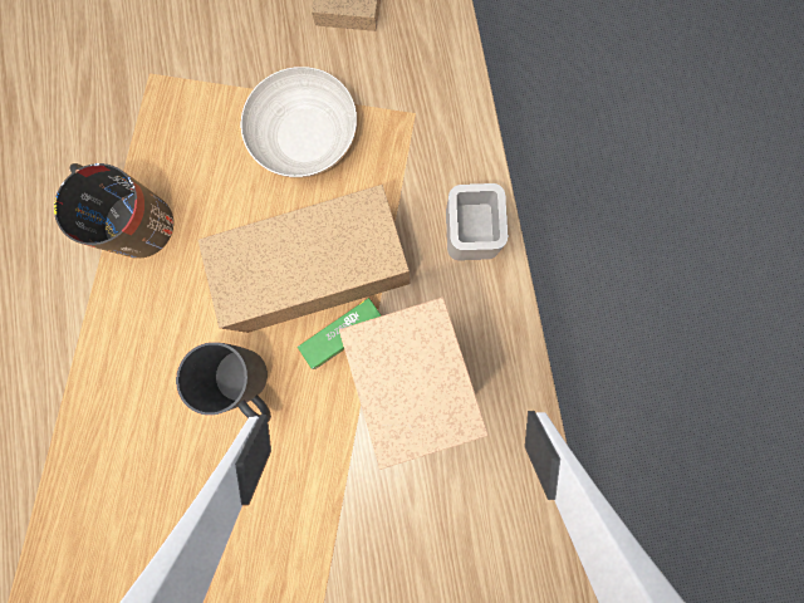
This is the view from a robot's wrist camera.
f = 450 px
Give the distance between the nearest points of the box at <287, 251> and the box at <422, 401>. 5.1 cm
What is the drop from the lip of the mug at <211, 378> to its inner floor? 7.8 cm
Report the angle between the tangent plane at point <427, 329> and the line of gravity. 90 degrees
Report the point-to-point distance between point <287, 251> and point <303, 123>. 21.0 cm
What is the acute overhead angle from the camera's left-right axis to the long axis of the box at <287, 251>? 17 degrees
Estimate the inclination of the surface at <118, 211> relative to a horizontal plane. 2 degrees
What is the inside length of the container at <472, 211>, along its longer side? 6.0 cm
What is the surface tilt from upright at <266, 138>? 56 degrees
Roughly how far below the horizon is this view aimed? 82 degrees
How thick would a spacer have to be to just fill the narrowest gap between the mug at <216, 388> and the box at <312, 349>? 4.7 cm
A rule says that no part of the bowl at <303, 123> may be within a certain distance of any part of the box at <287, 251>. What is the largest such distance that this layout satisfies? 5.6 cm
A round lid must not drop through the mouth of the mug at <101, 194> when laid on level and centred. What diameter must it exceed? 9.1 cm
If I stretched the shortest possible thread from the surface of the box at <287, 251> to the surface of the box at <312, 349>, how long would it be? 0.6 cm
